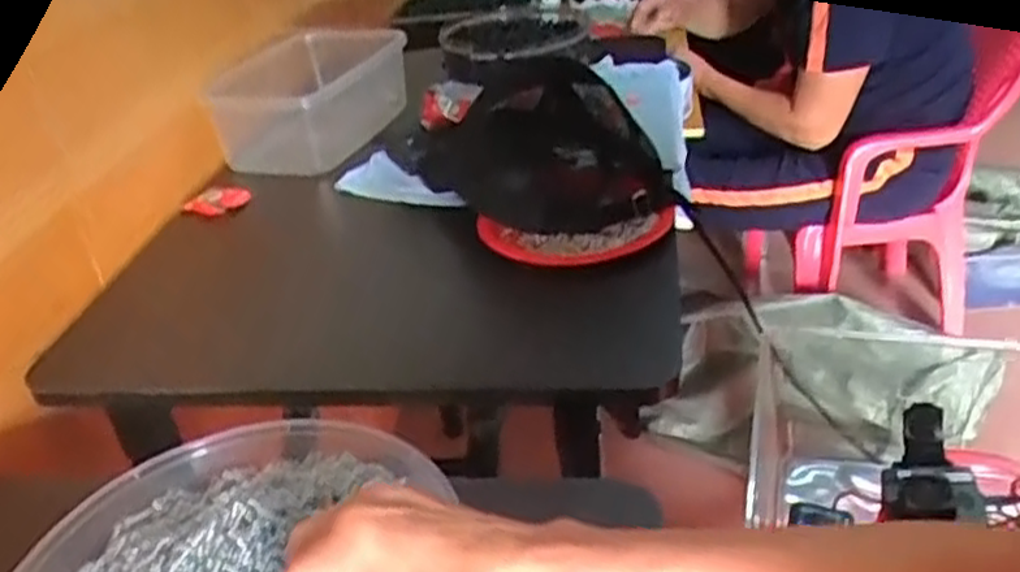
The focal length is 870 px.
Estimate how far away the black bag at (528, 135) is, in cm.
79.8
